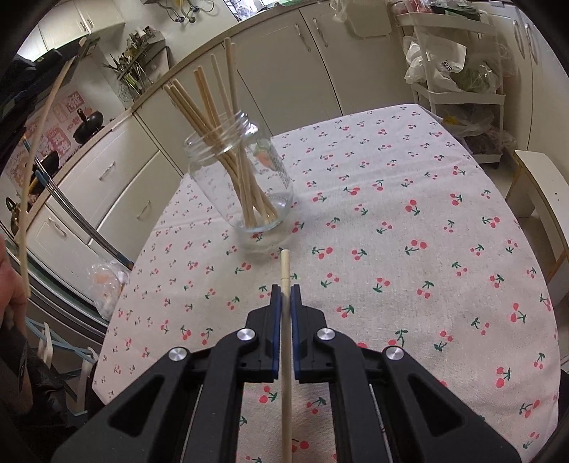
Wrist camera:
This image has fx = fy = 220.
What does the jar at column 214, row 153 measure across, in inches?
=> about 3.1 inches
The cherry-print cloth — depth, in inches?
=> about 6.0 inches
